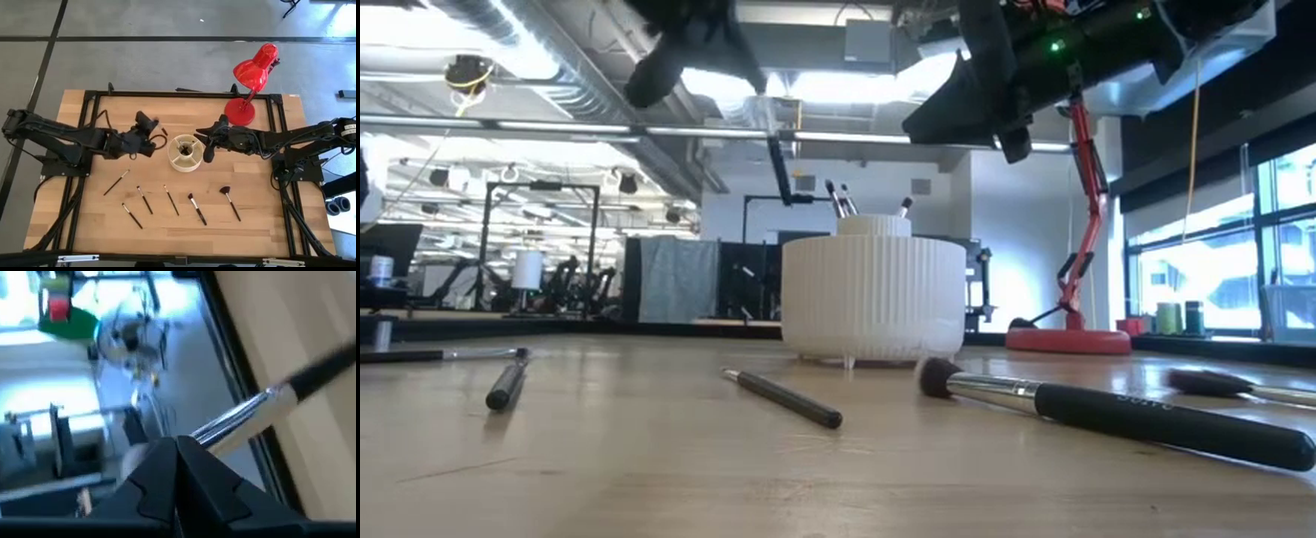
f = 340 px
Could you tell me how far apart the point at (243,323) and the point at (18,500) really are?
Around 3.574 m
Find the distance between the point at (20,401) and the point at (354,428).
Around 4.470 m
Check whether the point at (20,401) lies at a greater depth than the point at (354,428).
Yes
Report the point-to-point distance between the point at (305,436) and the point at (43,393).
Around 4.447 m
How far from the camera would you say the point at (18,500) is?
Around 3.395 m
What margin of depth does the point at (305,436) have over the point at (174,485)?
Around 0.343 m
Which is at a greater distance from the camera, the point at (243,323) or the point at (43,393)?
The point at (43,393)
